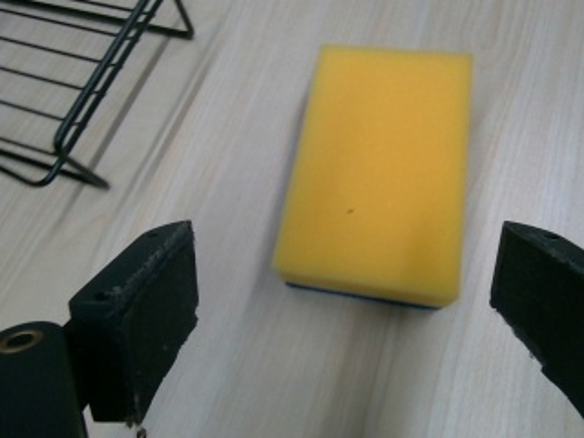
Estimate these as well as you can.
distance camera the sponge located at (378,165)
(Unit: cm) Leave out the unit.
15.7
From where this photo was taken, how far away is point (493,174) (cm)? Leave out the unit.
18.5
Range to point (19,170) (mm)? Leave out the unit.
227
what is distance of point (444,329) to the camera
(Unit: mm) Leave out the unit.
164
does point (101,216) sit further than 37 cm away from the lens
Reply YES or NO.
NO.
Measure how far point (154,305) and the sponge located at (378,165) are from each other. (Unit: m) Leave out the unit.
0.109
